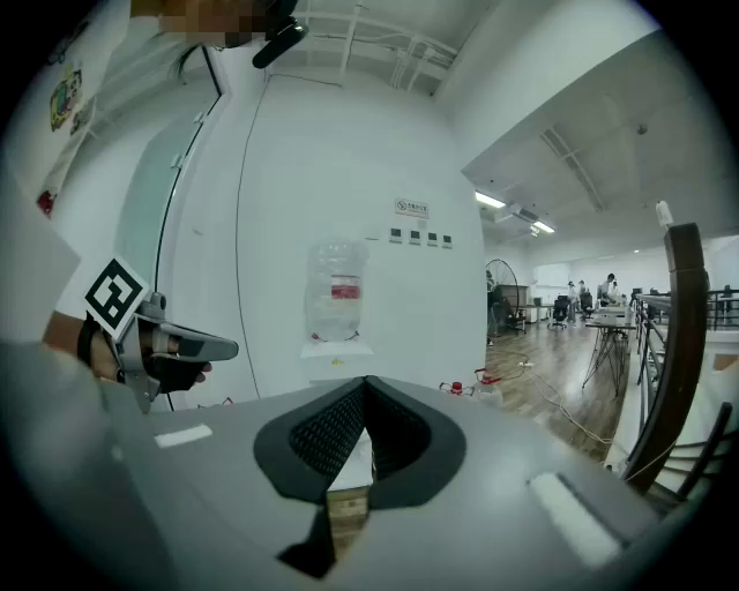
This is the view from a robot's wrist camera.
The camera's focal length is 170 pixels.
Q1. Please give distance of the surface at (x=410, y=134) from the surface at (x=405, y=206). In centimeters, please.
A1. It's about 79 cm.

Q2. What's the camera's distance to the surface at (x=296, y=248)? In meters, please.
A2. Estimated at 0.92 m.

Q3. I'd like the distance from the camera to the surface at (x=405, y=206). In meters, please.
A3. It's roughly 1.11 m from the lens.

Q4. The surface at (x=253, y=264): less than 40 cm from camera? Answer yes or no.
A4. No

